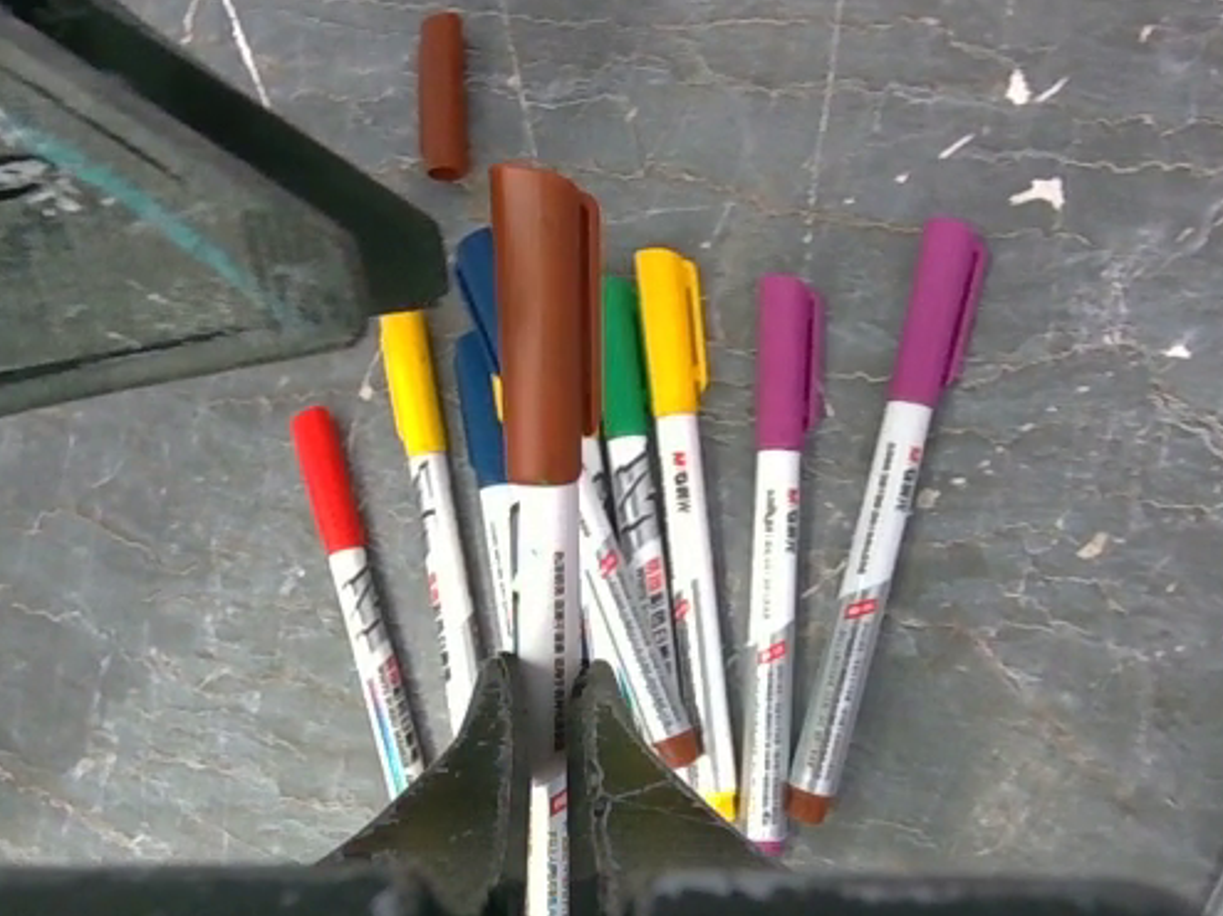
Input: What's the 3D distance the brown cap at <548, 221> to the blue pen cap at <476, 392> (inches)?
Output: 5
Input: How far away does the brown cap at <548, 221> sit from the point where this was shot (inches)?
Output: 5
